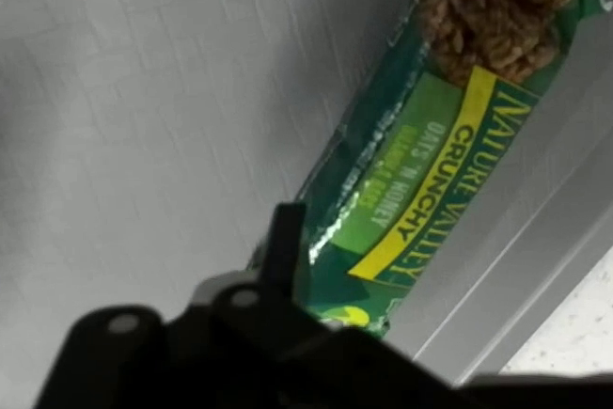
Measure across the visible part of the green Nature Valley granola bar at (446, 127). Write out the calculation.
True span ≈ 4.1 cm
Edge pixels: (371, 76), (497, 162)
Span in the image = sqrt((497 - 371)^2 + (162 - 76)^2) = 153 px
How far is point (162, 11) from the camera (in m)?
0.17
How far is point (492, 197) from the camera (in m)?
0.22
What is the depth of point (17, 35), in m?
0.17
